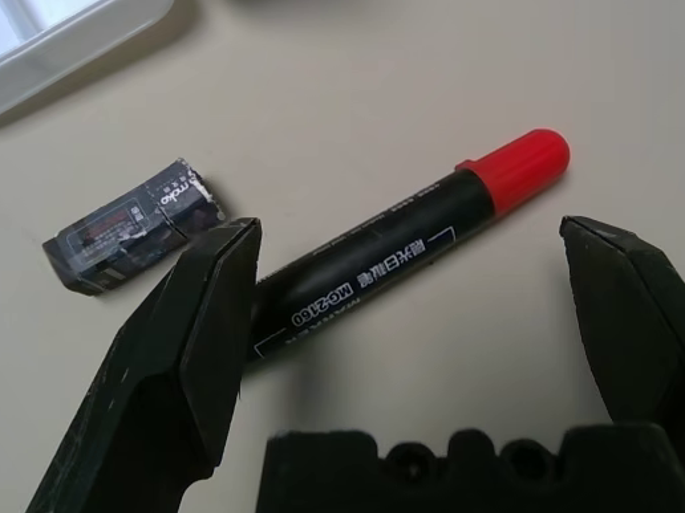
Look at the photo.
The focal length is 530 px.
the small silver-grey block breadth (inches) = 0.8
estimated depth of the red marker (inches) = 5.6
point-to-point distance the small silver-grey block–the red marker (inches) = 2.7
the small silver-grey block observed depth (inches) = 5.5
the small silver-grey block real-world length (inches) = 1.7
